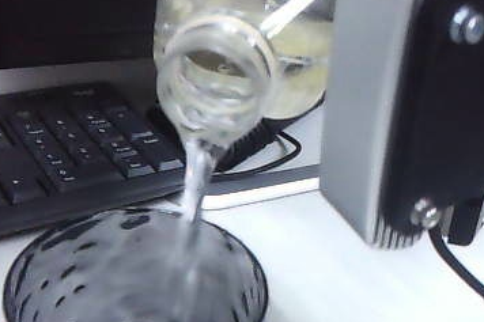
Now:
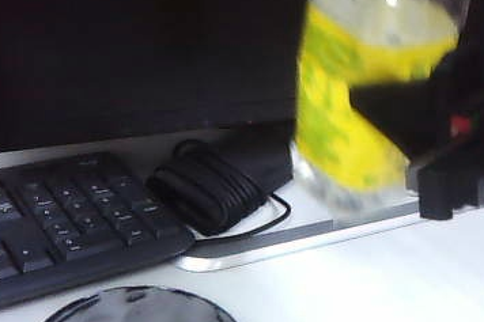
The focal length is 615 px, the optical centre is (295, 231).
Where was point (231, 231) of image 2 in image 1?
[238, 168]
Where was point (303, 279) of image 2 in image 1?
[314, 219]
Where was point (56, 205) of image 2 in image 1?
[49, 135]
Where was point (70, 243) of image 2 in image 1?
[63, 174]
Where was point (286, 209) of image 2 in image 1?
[296, 148]
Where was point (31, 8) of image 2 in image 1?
out of view
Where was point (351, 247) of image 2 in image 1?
hidden
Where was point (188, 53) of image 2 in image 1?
out of view
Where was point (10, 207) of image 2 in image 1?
out of view
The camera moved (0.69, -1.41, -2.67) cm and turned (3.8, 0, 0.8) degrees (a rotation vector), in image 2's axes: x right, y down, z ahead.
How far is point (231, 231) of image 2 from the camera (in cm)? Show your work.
Same point in image 1: (238, 168)
Lens distortion: small
Without the rotation = (238, 168) rotated by (-3.8, 0, -0.8) degrees = (238, 210)
Parallax in y = 210 − 231 = -21 px
Pixels from centre = 210 − 231 = -21 px
Depth = (focal length × move down − pixels from centre × move ahead) ÷ parallax = (615 × (-1.41) − (-21) × (-2.67)) ÷ (-21) = (-867.15 − 56.07) ÷ (-21) = -923.22 ÷ (-21) = 44.0 cm
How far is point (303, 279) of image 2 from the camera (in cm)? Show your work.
Same point in image 1: (314, 219)
Lens distortion: small
Without the rotation = (314, 219) rotated by (-3.8, 0, -0.8) degrees = (314, 260)
Parallax in y = 260 − 279 = -19 px
Pixels from centre = 260 − 231 = 29 px
Depth = (focal length × move down − pixels from centre × move ahead) ÷ parallax = (615 × (-1.41) − 29 × (-2.67)) ÷ (-19) = (-867.15 − (-77.43)) ÷ (-19) = -789.72 ÷ (-19) = 41.6 cm
